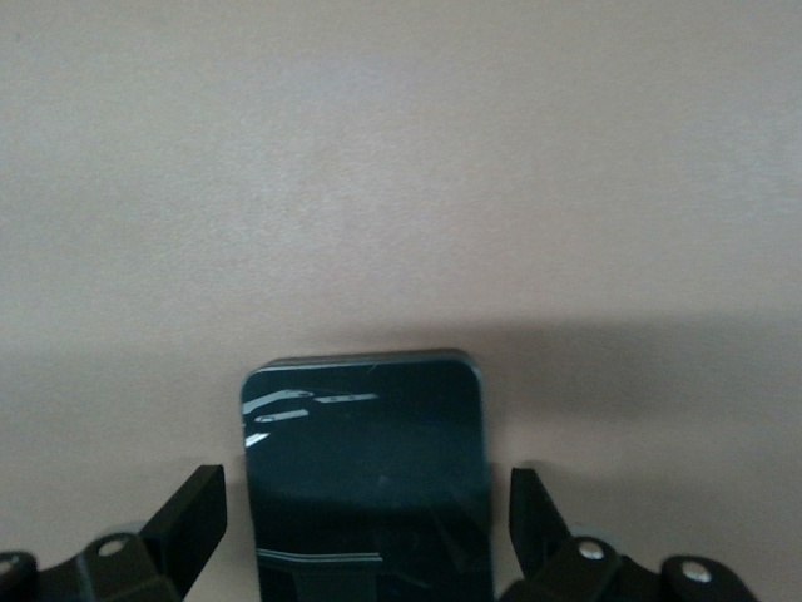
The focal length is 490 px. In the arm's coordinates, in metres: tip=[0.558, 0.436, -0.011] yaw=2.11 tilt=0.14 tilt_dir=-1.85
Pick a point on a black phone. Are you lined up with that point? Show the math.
Black phone: pixel (365, 463)
Spot straight below the gripper: (372, 479)
Offset right in the picture ≈ 0.002 m
Offset up in the picture ≈ 0.014 m
Picture right, in the arm's axes = (cos(yaw), sin(yaw)) = (cos(2.11), sin(2.11)) = (-0.513, 0.858)
Picture up, in the arm's axes = (-sin(yaw), cos(yaw)) = (-0.858, -0.513)
Move = offset right * picture right + offset up * picture up = 0.002 * (-0.513, 0.858) + 0.014 * (-0.858, -0.513) = (-0.013, -0.005) m
New position = tip + move = (0.558, 0.436) + (-0.013, -0.005) = (0.545, 0.431) m
Length of the move = sqrt((-0.013)^2 + (-0.005)^2) = 0.014 m
Lined up (within 0.02 m)? 0.014 < 0.02, so yes
